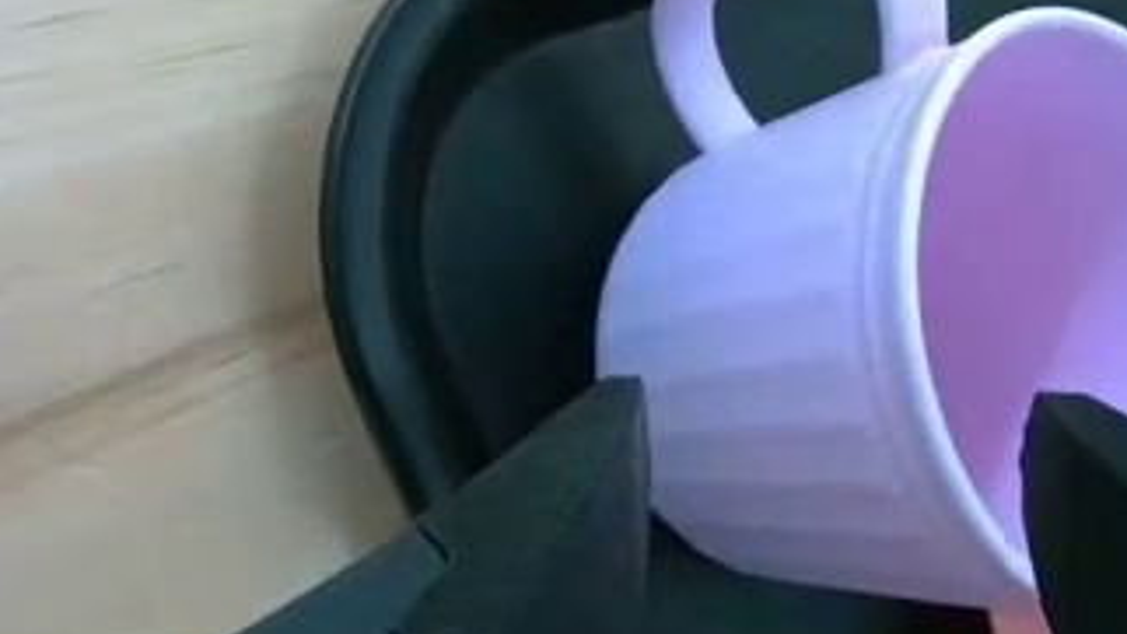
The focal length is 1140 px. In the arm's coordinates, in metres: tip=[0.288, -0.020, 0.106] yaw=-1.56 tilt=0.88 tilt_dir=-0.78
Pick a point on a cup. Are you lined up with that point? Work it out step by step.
Cup: at (831, 341)
Spot straight below the gripper: (436, 452)
Gap right in the image ≈ 0.022 m
Gap up in the image ≈ 0.013 m
Image right, in the arm's axes = (cos(yaw), sin(yaw)) = (cos(-1.56), sin(-1.56)) = (0.011, -1.000)
Image up, in the arm's axes = (-sin(yaw), cos(yaw)) = (1.000, 0.011)
Move = gap right * image right + gap up * image up = 0.022 * (0.011, -1.000) + 0.013 * (1.000, 0.011) = (0.013, -0.022) m
Target = tip + move = (0.288, -0.020) + (0.013, -0.022) = (0.301, -0.042) m
Distance to move = sqrt(0.013^2 + (-0.022)^2) = 0.026 m
Lined up (within 0.02 m)? 0.026 >= 0.02, so no
